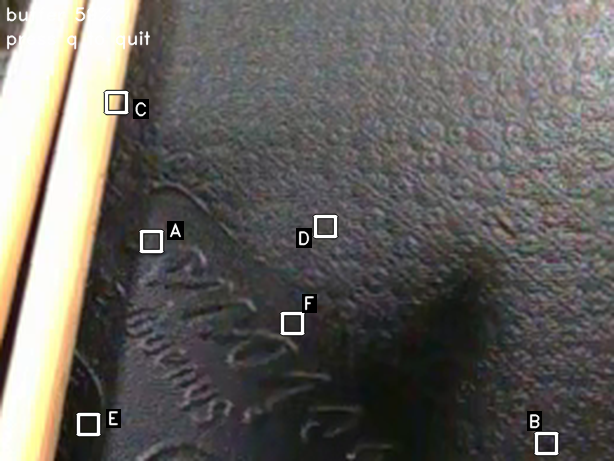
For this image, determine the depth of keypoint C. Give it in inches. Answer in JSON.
{"value_in": 4.7}
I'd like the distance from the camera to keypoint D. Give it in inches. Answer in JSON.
{"value_in": 4.5}
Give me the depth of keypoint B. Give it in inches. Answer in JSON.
{"value_in": 4.0}
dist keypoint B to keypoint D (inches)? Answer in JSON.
{"value_in": 1.7}
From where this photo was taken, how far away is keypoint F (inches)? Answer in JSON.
{"value_in": 4.2}
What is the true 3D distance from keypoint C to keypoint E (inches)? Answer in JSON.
{"value_in": 1.9}
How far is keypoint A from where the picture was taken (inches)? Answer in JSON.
{"value_in": 4.4}
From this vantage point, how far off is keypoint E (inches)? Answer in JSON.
{"value_in": 4.0}
